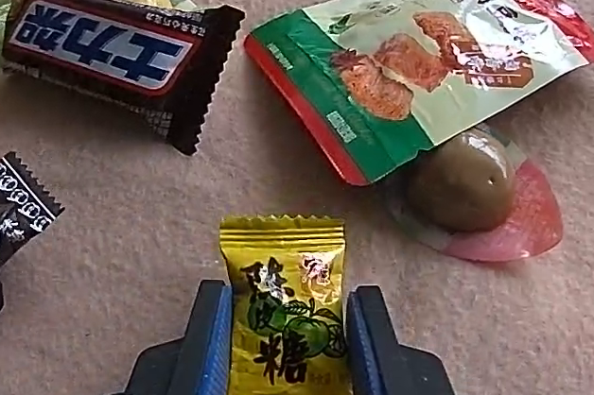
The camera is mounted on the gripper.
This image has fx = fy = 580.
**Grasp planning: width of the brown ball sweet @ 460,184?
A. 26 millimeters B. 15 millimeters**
A.

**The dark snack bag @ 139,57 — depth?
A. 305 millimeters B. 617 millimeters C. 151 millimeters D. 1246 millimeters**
C.

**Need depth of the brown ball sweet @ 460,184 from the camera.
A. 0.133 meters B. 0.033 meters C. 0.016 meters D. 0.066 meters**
A.

